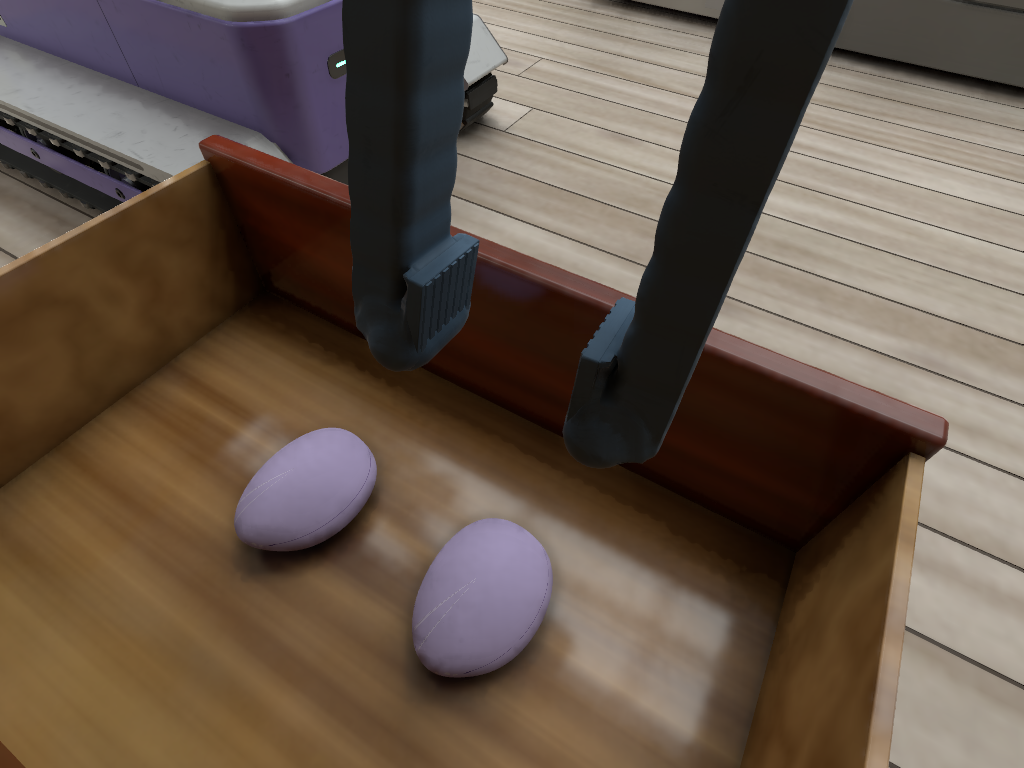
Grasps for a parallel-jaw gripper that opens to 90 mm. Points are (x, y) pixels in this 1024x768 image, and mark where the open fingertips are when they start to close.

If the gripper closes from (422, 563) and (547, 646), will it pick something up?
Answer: Yes

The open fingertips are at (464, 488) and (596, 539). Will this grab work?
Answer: No

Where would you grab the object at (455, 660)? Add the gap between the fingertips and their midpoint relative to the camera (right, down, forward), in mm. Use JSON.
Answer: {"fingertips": [[418, 561], [551, 649]], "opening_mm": 89, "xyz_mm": [-17, 123, 304]}

